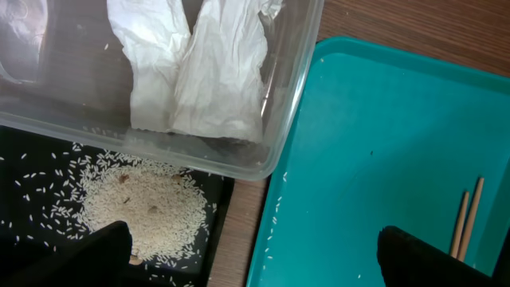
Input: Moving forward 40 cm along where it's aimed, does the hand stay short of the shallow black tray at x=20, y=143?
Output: No
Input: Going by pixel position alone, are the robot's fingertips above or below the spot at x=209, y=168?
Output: In the camera image, the robot's fingertips are below the spot at x=209, y=168.
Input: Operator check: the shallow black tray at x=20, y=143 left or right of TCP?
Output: That's left.
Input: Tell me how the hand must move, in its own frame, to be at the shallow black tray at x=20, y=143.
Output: Go 25.5 cm to the left, 4.9 cm down and 17.8 cm forward.
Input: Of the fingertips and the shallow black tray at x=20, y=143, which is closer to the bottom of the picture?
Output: The fingertips are closer to the bottom edge than the shallow black tray at x=20, y=143.
